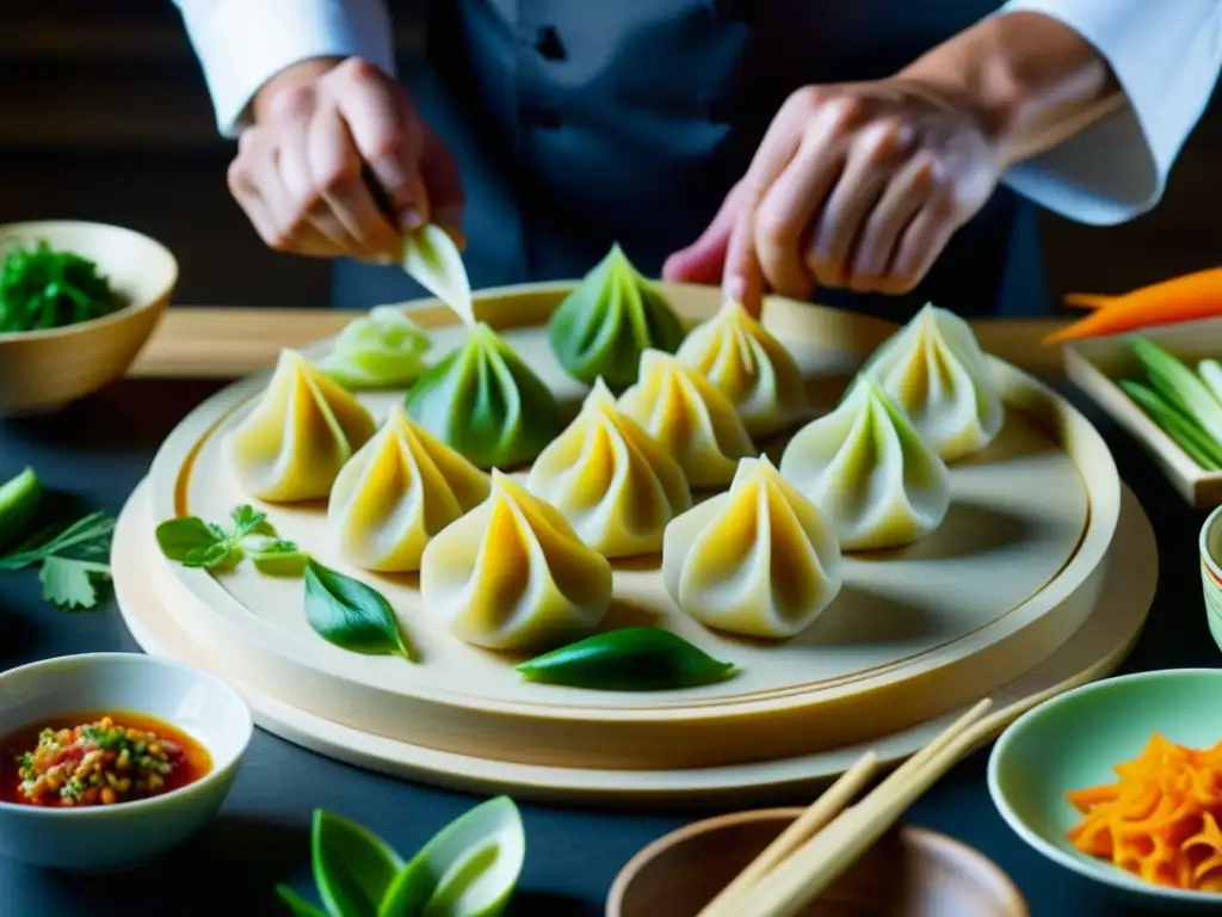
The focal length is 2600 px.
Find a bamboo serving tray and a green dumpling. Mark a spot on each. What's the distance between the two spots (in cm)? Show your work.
Bamboo serving tray: pixel (610, 782), depth ≈ 84.1 cm
Green dumpling: pixel (487, 404), depth ≈ 104.0 cm
Offset in the image plane ≈ 13.6 cm
Depth offset = 104.0 - 84.1 = 19.9 cm
Total distance = sqrt(offset in the image plane^2 + depth offset^2) = sqrt(13.6^2 + 19.9^2) = 24.1 cm
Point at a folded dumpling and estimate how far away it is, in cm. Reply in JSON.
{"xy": [513, 573], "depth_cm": 89.6}
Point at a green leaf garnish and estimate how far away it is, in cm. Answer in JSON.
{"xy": [230, 543], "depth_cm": 95.4}
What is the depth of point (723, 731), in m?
0.847
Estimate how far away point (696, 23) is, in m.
1.187
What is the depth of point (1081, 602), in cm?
92.5
